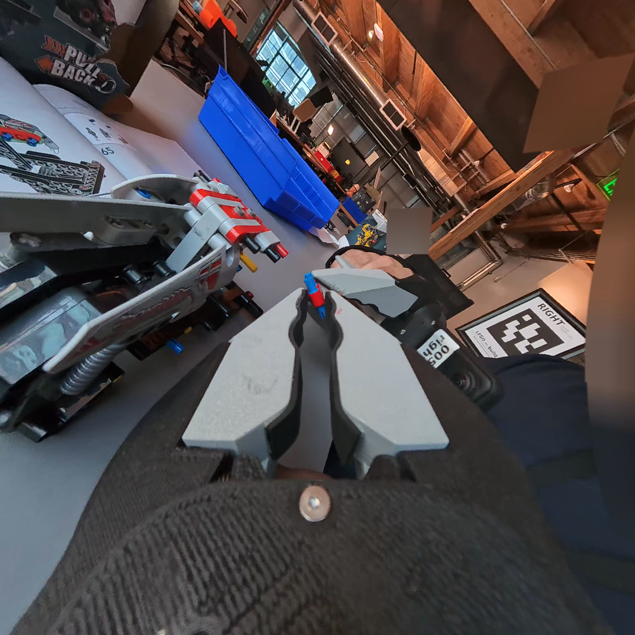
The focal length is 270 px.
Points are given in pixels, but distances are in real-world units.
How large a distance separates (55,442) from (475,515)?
0.454ft

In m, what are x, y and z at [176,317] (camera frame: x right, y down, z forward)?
(-0.055, 0.000, 0.105)

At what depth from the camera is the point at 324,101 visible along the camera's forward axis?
3.085 meters

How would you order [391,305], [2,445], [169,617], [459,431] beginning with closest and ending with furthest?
[169,617] < [459,431] < [2,445] < [391,305]

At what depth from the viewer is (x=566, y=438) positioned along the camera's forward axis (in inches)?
9.09

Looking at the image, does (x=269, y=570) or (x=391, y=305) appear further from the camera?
(x=391, y=305)

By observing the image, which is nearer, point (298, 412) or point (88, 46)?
point (298, 412)

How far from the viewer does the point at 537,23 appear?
101.87 inches

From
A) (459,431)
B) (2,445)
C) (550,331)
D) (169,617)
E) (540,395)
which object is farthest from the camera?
(550,331)

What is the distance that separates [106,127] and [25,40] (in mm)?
60

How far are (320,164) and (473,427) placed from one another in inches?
212.77

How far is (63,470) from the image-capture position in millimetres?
98

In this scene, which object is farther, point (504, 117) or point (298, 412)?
point (504, 117)

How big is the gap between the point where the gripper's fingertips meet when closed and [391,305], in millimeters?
82

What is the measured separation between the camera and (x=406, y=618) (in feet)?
0.124

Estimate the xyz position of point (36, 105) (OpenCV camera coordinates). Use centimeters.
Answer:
(-19.2, -14.4, 18.2)

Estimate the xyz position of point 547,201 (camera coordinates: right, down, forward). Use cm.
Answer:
(394.4, -197.9, 456.2)

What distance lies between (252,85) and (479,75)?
2.819m

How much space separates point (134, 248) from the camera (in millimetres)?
106

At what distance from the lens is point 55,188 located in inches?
6.39

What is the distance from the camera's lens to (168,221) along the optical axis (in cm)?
11.4

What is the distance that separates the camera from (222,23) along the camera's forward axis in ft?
11.604

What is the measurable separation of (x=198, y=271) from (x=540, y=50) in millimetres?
4518

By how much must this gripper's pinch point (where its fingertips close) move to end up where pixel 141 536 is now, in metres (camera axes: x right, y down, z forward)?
(-0.030, 0.052, -0.107)

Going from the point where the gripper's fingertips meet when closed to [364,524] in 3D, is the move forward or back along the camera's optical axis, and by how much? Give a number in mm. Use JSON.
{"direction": "back", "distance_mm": 105}

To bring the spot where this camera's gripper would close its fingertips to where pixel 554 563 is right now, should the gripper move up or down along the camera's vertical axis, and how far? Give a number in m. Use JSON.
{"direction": "down", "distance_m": 0.057}

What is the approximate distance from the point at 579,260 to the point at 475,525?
610.8 cm
